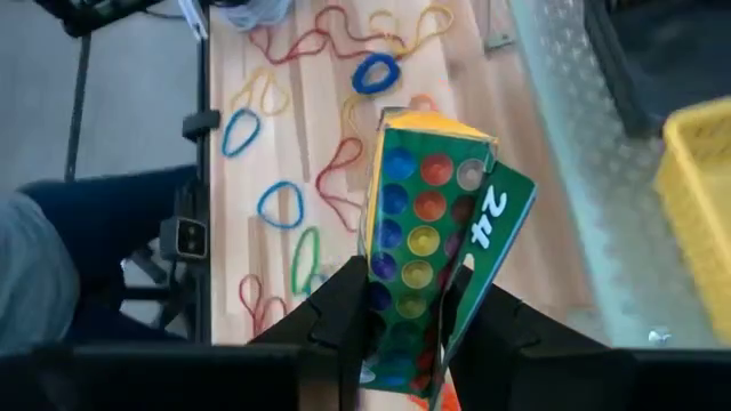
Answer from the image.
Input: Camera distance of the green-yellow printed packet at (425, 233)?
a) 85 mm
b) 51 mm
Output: a
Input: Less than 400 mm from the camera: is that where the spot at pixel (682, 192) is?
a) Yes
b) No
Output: a
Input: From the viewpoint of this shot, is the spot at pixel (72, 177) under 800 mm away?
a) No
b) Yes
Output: a
